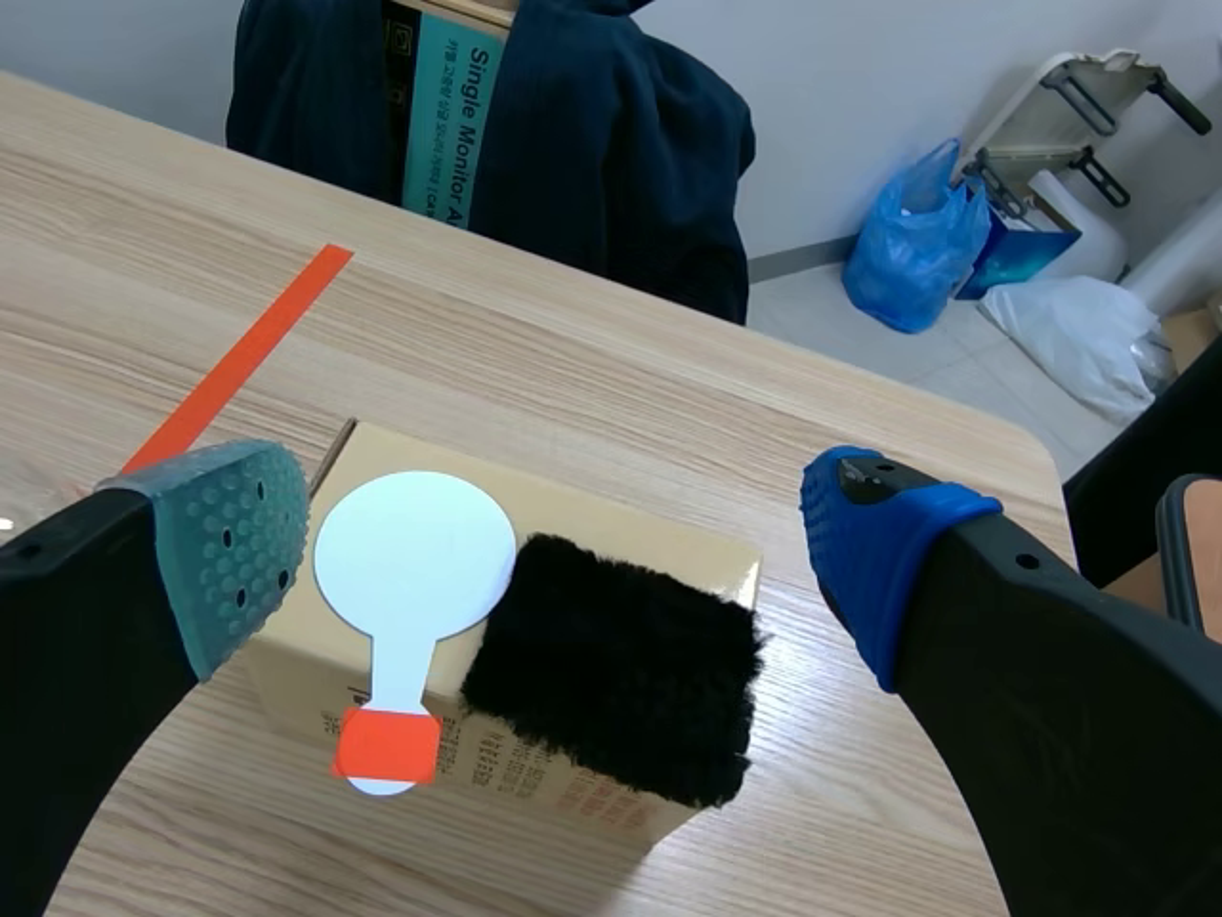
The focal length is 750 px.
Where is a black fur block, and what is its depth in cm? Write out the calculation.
Pixel: (617, 667)
Edges: (489, 621), (750, 719)
Span in the image = √((750 − 489)² + (719 − 621)²) = 279 px
Physical span ≈ 9.5 cm
Depth = focal length × physical span / span in the image = 750 × 9.5 / 279 = 25.5 cm
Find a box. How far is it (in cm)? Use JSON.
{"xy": [308, 660], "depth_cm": 24.6}
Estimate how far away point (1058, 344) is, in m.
1.909
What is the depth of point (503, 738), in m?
0.257
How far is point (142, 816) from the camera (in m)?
0.293
